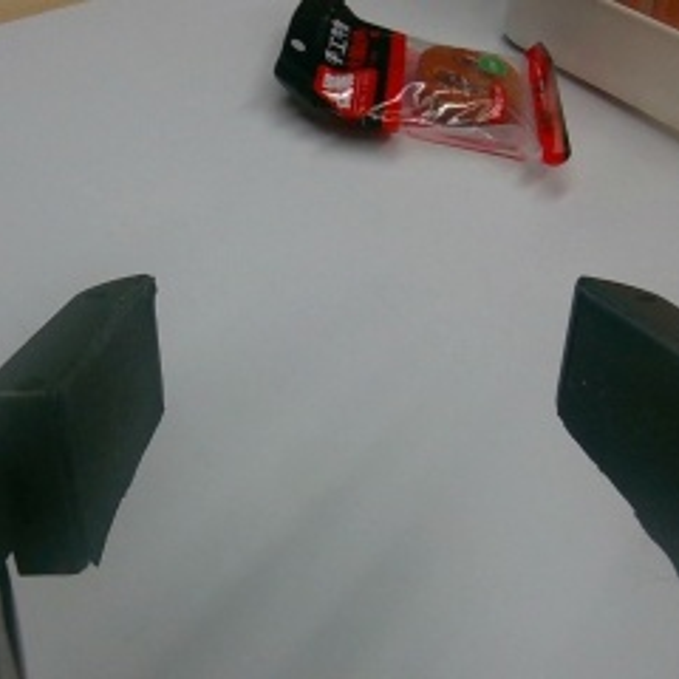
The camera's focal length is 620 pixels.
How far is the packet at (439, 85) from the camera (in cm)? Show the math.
Real size ≈ 14.7 cm
Edge pixels: (285, 50), (561, 113)
Apparent size = √((561 - 285)² + (113 - 50)²) = 283 px
Depth = focal length · real size / apparent size = 620 · 14.7 / 283 = 32.2 cm
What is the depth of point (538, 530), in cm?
19.8
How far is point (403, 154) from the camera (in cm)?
30.9
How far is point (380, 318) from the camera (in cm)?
24.2
